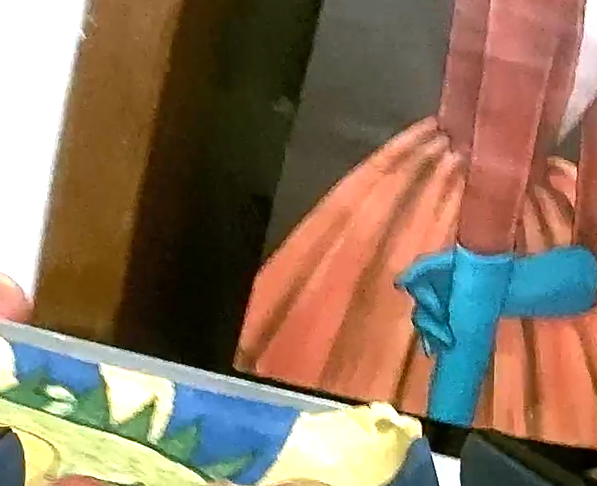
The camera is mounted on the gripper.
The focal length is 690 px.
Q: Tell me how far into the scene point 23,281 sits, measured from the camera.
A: 56.7 cm
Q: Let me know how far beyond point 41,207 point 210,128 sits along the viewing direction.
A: 19.7 cm
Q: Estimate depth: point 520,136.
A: 75.2 cm
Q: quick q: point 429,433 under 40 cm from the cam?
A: nope
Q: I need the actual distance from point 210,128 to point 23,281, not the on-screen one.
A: 28.5 cm
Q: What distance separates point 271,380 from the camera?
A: 81.9 cm
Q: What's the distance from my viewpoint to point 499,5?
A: 72.3 cm
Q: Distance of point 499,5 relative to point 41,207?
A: 53.6 cm
